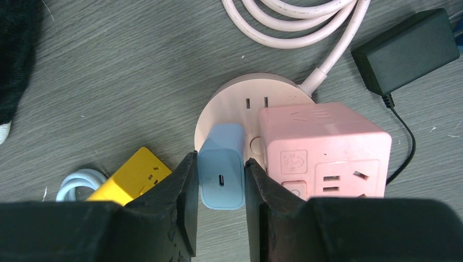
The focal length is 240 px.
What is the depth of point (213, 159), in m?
0.13
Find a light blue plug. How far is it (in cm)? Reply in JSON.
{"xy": [220, 163], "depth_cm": 13.4}
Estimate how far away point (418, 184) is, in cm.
20.9
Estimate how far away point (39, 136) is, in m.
0.23
